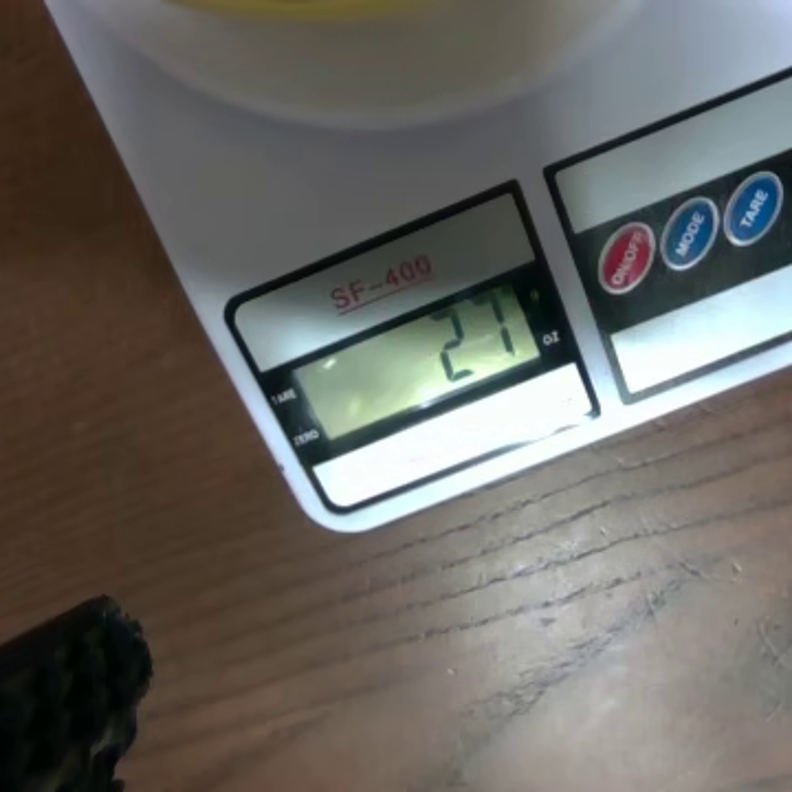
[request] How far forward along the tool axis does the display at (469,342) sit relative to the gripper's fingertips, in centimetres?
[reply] 7.5 cm forward.
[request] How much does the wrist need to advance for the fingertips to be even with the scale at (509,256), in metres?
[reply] Roughly 0.078 m.
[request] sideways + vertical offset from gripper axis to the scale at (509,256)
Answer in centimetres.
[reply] 0.6 cm right, 3.2 cm up.
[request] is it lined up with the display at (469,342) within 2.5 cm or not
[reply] yes
